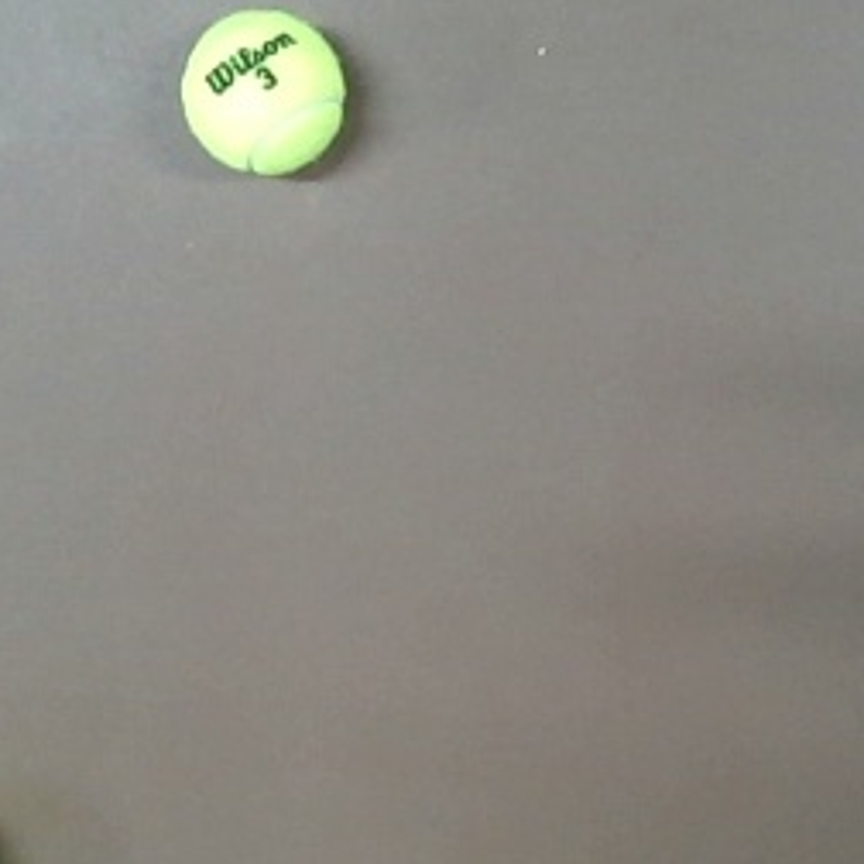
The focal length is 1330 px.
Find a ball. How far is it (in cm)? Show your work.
Position in the image: (262, 80)
Edge pixels: (183, 92), (344, 92)
Apparent span = 344 − 183 = 161 px
Physical span ≈ 6.7 cm
Depth = focal length × physical span ÷ apparent span = 1330 × 6.7 ÷ 161 = 55.3 cm
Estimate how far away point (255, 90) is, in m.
0.547
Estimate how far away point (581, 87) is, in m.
0.599
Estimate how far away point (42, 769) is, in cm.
67.3
